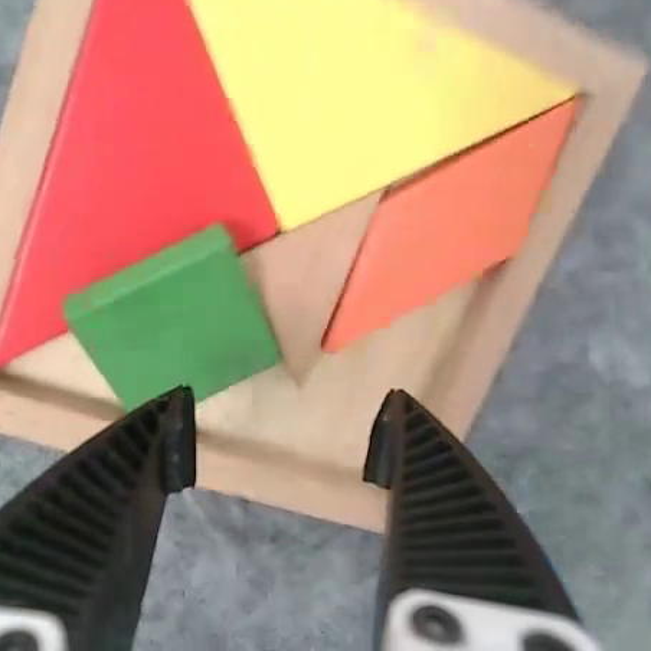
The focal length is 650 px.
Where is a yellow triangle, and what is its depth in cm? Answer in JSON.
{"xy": [344, 75], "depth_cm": 13.1}
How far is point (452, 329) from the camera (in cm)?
15.9
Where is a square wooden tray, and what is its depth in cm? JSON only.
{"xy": [6, 257], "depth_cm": 13.4}
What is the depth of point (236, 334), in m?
0.14
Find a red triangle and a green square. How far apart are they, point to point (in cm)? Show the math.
Red triangle: at (137, 147), depth ≈ 12.8 cm
Green square: at (172, 319), depth ≈ 13.3 cm
Difference across the image ≈ 3.5 cm
Depth difference = 13.3 − 12.8 = 0.5 cm
Distance = √(difference across the image² + depth difference²) = √(3.5² + 0.5²) = 3.5 cm
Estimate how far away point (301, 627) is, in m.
0.18
